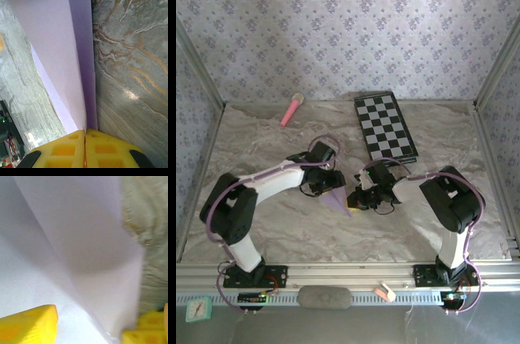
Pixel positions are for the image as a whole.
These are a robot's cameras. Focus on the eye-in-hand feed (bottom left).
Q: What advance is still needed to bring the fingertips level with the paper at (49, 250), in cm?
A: 3.4 cm.
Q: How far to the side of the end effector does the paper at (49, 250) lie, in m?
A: 0.038 m to the left.
